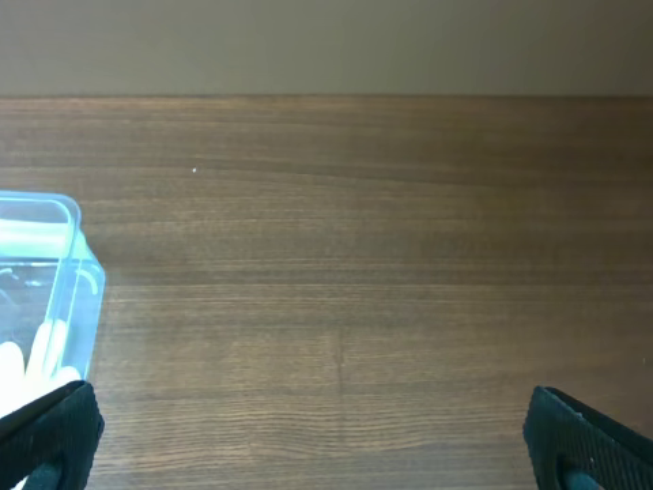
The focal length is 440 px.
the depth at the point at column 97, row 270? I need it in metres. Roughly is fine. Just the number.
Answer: 0.37
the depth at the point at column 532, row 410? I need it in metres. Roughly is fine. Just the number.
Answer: 0.10
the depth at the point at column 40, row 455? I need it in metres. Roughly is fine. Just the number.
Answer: 0.07
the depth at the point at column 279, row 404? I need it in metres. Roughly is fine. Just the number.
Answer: 0.36
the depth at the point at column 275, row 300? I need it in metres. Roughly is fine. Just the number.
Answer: 0.40
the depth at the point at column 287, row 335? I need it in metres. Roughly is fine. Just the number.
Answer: 0.39
